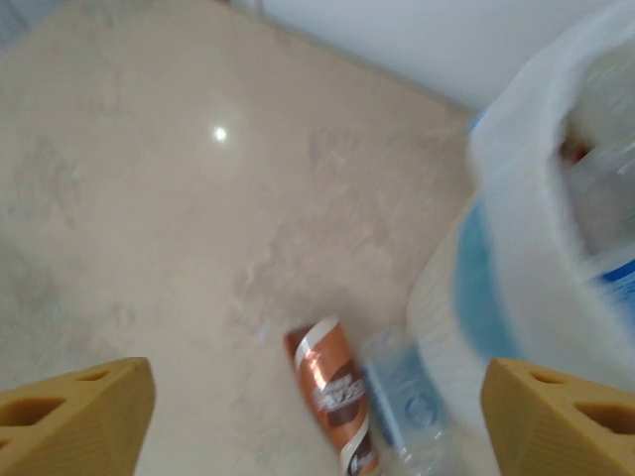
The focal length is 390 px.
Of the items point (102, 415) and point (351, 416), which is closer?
point (102, 415)

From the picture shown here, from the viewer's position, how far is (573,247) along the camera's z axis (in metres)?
0.136

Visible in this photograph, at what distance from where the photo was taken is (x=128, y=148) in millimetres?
497

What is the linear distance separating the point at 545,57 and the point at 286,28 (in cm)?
49.4

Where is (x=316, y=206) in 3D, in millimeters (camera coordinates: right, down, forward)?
(1, -35, 473)

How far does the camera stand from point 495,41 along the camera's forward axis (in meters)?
0.456

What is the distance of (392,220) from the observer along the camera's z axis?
46.9 cm

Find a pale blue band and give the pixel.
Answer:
[474, 288]

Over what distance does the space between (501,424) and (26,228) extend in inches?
20.78

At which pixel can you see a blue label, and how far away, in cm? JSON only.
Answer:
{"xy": [405, 395], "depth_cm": 34.4}

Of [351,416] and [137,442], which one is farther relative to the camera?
[351,416]

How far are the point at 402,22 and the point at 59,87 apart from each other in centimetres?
47.1

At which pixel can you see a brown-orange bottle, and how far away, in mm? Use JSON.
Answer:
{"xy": [334, 389], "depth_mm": 340}

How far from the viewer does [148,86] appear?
0.536 meters

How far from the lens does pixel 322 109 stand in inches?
20.84

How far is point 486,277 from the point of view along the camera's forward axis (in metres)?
0.184

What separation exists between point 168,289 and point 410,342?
0.262 m

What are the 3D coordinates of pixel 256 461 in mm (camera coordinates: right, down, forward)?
(-56, 215, 368)

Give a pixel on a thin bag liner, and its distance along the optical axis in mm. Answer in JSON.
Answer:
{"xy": [526, 149], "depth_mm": 158}

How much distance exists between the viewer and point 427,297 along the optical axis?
0.323 m
